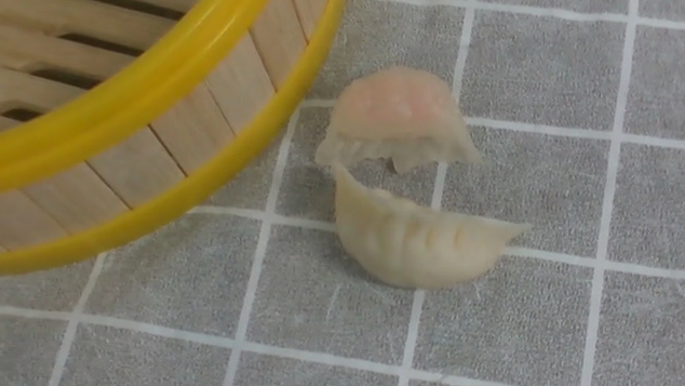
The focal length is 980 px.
Input: Along the viewing direction, how far away is the pinkish dumpling at (394, 112)?
Output: 285 millimetres
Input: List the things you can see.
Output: Two dumplings, a round yellow-rimmed wooden steamer, a grey checked surface
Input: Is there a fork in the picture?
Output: No, there isn't.
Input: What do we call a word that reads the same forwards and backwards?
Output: A word that reads the same both ways is called a palindrome.
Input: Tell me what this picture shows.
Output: Two dumplings, one with a pink tint, lie on a grey surface with white grid lines beside a round wooden steamer with yellow bands.
